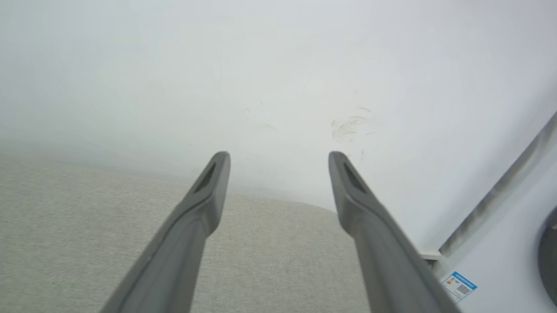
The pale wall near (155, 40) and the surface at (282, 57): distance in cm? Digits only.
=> 24.3
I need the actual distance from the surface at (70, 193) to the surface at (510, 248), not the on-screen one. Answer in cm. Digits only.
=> 97.1
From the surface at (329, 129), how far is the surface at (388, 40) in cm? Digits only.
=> 22.0
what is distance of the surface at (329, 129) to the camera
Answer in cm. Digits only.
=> 59.0
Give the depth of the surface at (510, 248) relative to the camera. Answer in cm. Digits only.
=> 64.9
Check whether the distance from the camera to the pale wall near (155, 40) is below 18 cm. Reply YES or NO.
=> NO
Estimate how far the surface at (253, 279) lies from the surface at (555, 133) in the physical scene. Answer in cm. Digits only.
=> 81.1
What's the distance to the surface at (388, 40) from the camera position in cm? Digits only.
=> 49.4
